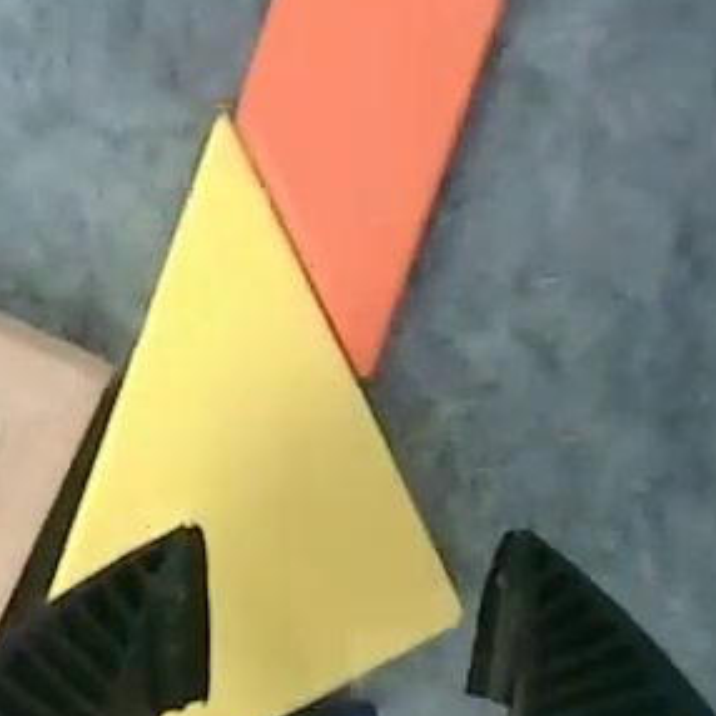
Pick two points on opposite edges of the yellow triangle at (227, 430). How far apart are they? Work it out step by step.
Actual size ≈ 3.7 cm
Edge pixels: (84, 500), (348, 372)
Size in pixels = √((348 − 84)² + (500 − 372)²) = 293 px
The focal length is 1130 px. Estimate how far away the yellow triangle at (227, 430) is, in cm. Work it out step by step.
Depth = focal length × actual size / size in pixels = 1130 × 3.7 / 293 = 14.3 cm
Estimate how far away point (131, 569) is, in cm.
11.6
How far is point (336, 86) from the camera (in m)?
0.137
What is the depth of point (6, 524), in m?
0.140
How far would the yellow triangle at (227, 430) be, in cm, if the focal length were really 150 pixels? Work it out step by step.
Depth = focal length × actual size / size in pixels = 150 × 3.7 / 293 = 1.9 cm
